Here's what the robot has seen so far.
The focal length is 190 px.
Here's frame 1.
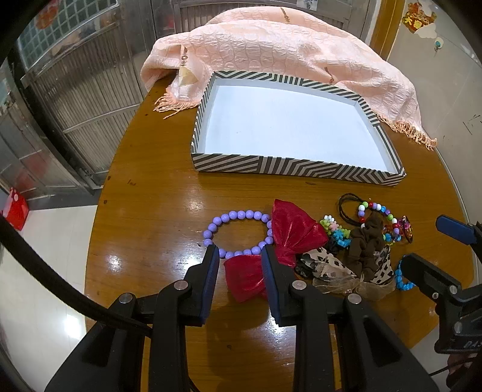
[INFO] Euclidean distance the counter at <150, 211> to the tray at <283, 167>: 0.170m.
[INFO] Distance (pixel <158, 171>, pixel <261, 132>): 0.160m.
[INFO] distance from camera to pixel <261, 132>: 0.266m.
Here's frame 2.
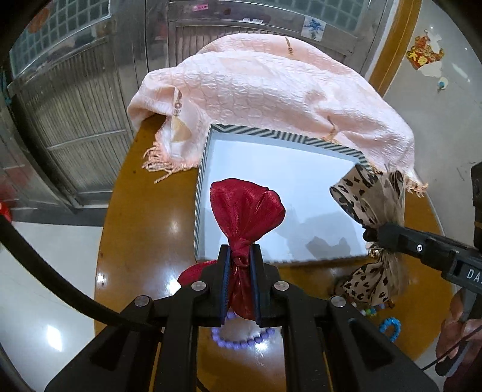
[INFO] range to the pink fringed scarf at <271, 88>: 0.286m.
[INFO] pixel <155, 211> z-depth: 0.248m.
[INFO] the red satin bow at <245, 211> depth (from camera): 0.118m.
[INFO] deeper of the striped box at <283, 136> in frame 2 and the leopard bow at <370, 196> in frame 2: The striped box.
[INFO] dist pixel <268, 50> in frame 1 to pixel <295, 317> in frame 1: 0.425m.
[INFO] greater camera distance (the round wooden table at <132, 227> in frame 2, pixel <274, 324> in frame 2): The round wooden table at <132, 227> in frame 2.
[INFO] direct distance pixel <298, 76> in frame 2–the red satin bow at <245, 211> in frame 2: 0.407m.
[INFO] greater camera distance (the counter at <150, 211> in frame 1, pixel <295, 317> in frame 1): The counter at <150, 211> in frame 1.
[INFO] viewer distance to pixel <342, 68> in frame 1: 0.309m.
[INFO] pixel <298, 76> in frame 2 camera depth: 0.352m.
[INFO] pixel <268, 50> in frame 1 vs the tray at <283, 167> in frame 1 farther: Pixel <268, 50> in frame 1.
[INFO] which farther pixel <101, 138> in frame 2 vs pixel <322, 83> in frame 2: Pixel <101, 138> in frame 2.
